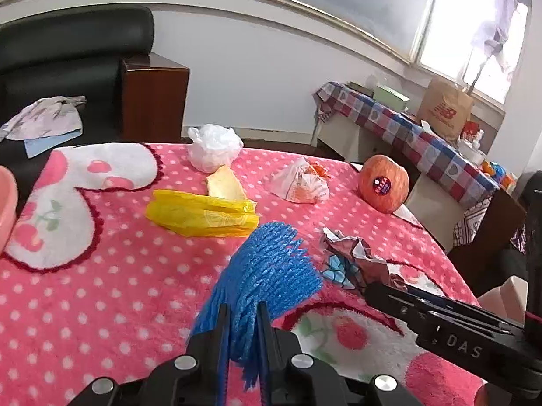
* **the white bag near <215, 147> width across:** 63mm
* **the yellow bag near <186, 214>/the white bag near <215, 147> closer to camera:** the yellow bag
